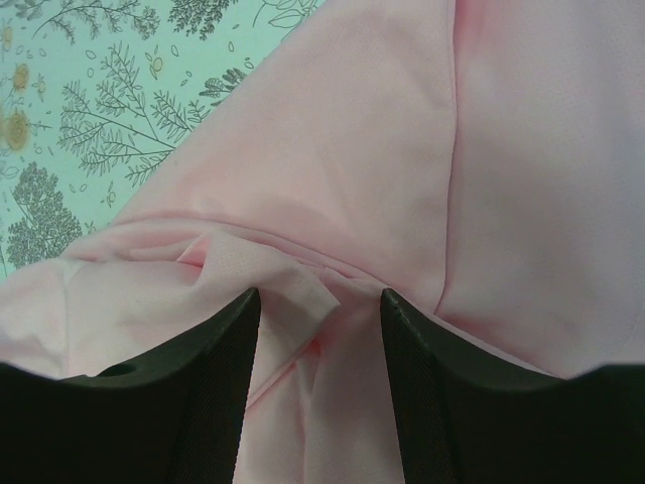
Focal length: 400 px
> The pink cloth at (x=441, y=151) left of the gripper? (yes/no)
No
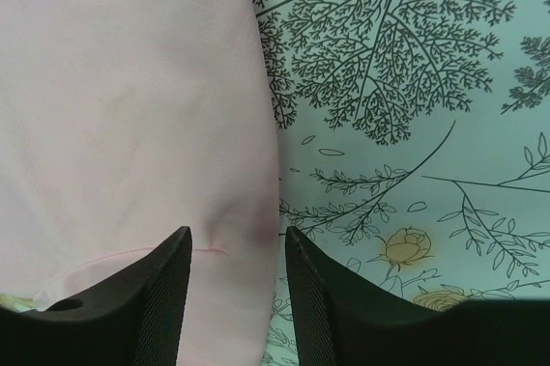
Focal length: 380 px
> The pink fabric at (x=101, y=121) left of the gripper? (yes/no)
Yes
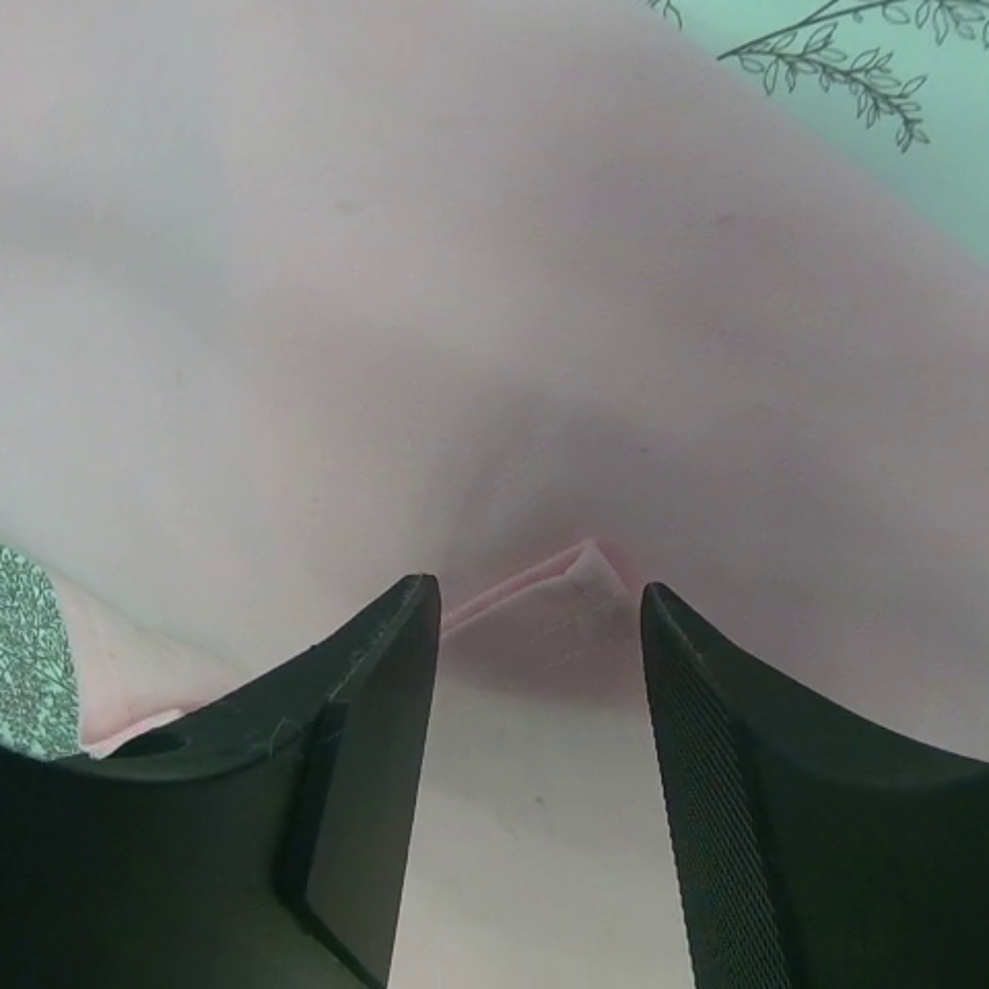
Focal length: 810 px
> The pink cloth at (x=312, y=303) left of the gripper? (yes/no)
Yes
